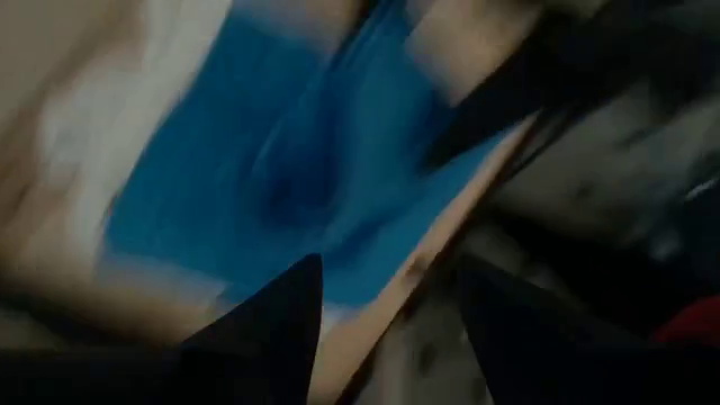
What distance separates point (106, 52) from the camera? I'd estimate 23.6 cm.
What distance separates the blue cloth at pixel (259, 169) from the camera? I'd estimate 28.0 cm.
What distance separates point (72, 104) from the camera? I'd estimate 23.5 cm.
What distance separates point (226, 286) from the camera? I'd estimate 29.3 cm.
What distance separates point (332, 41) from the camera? I'd estimate 28.6 cm.
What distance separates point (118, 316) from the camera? I'd estimate 27.6 cm.
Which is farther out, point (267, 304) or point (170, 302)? It's point (170, 302).
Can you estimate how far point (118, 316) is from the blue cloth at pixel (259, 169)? Close to 15.6 cm.
